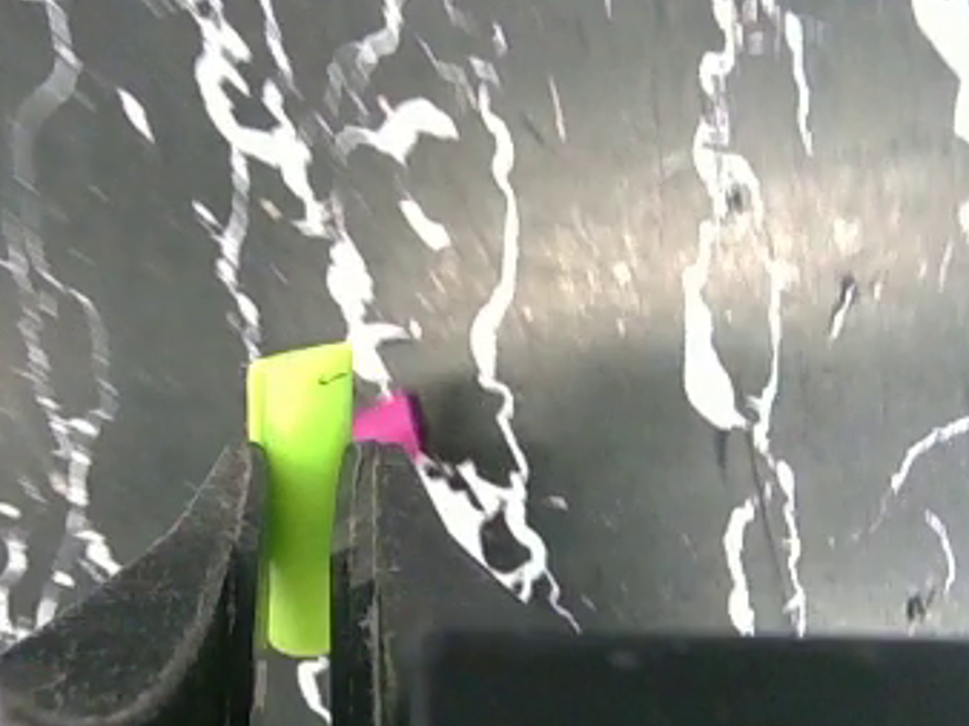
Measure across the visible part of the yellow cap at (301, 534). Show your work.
Actual size ≈ 4.0 cm
Edge pixels: (301, 348), (301, 658)
Size in pixels = 658 - 348 = 310 px
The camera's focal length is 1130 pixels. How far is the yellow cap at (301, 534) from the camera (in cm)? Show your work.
Depth = focal length * actual size / size in pixels = 1130 * 4.0 / 310 = 14.6 cm
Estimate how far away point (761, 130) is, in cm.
22.2
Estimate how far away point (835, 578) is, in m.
0.218
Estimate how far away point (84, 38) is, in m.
0.251
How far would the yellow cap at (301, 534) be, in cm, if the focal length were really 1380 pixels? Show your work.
Depth = focal length * actual size / size in pixels = 1380 * 4.0 / 310 = 17.8 cm
